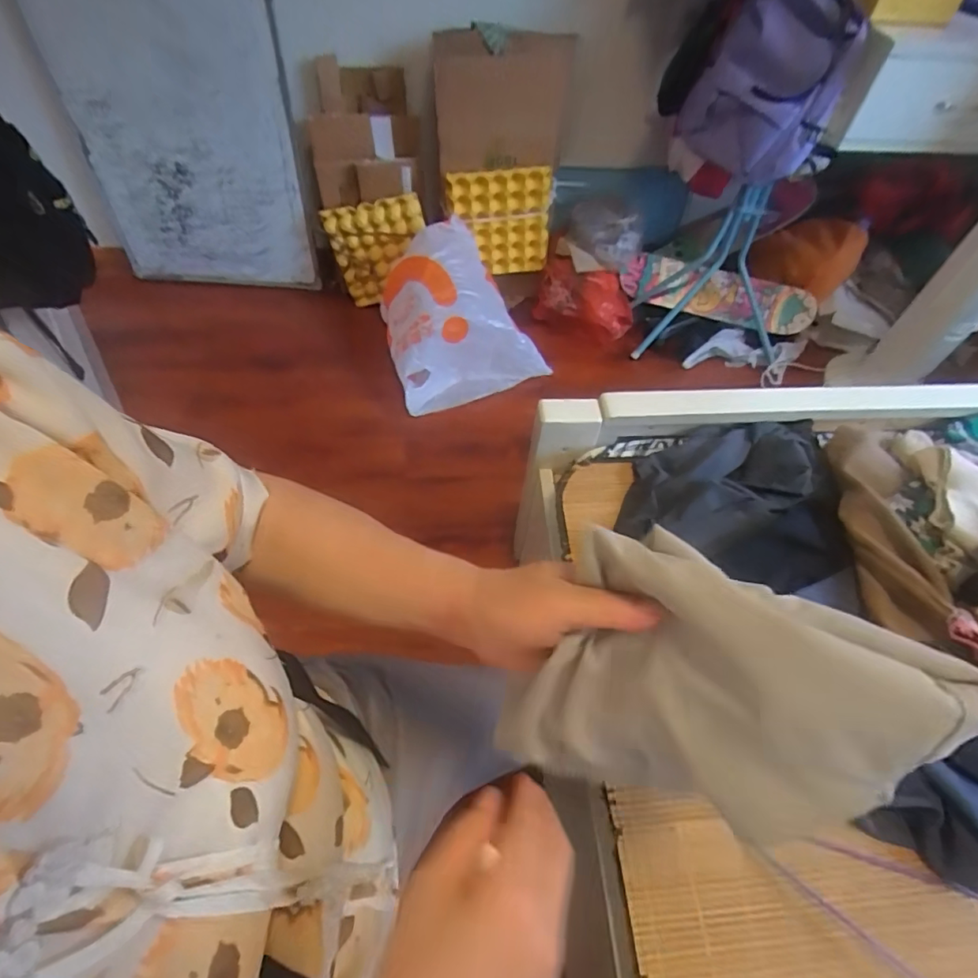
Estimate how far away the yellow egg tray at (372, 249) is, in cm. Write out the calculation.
Endpoints: (355, 205), (378, 304)
Physical size ≈ 30.4 cm
Size in the image = √((378 − 355)² + (304 − 205)²) = 102 px
Focal length ≈ 530 px
Depth = focal length × physical size / size in the image = 530 × 30.4 / 102 = 158.0 cm
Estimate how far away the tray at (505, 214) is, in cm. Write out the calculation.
Endpoints: (498, 168), (498, 275)
Physical size ≈ 31.3 cm
Size in the image = 275 − 168 = 107 px
Depth = focal length × physical size / size in the image = 530 × 31.3 / 107 = 155.0 cm
